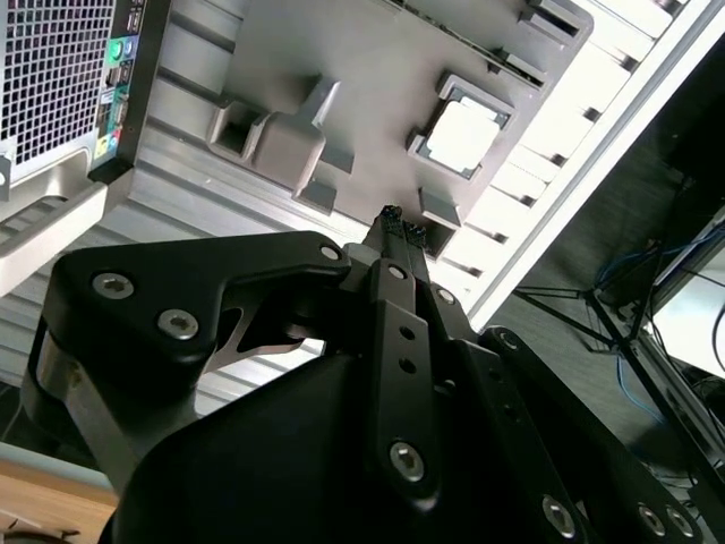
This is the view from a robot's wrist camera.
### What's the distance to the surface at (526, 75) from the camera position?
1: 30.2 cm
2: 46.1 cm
1

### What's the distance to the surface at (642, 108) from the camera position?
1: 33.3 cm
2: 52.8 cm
1

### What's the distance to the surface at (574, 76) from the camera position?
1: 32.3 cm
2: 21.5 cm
1

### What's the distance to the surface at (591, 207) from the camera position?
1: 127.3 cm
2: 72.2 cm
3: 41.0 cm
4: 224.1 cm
1

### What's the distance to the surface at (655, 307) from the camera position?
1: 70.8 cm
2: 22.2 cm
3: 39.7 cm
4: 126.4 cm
4

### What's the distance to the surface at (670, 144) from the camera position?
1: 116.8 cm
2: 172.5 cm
1

